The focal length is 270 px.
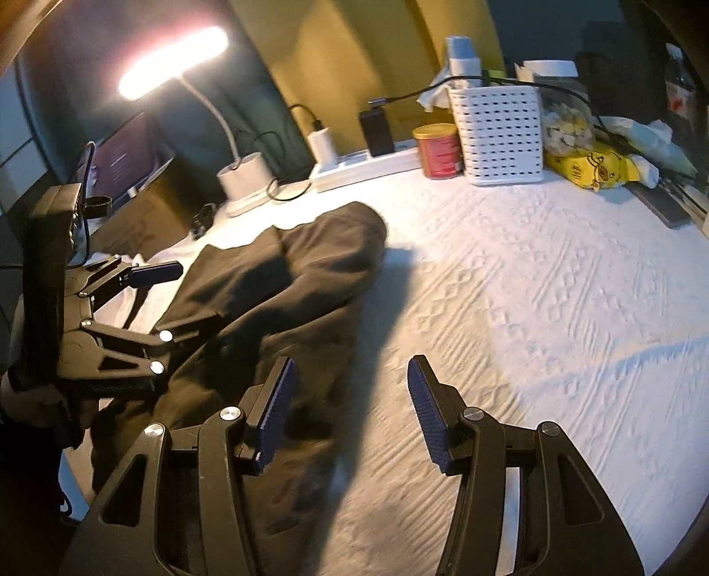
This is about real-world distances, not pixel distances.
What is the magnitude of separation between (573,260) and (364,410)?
0.621ft

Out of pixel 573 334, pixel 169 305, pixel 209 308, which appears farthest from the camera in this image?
pixel 169 305

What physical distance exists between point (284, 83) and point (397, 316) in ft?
1.218

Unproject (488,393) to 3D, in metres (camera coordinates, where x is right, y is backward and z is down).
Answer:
(0.075, -0.130, 0.057)

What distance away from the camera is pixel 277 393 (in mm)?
90

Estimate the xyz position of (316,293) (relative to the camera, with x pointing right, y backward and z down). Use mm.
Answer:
(-22, -175, 3)

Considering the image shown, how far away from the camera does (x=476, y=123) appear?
217 mm

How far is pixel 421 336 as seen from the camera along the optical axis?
0.172 metres

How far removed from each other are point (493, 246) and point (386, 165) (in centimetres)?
20.8

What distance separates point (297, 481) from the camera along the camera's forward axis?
11.7cm

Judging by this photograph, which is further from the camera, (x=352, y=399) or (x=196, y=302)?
(x=196, y=302)

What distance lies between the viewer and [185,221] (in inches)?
18.14

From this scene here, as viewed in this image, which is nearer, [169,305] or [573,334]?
[573,334]

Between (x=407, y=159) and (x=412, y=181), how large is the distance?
0.044 meters

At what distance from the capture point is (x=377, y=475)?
4.73 inches

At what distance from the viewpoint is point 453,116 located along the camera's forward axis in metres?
0.289

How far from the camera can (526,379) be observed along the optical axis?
125 mm
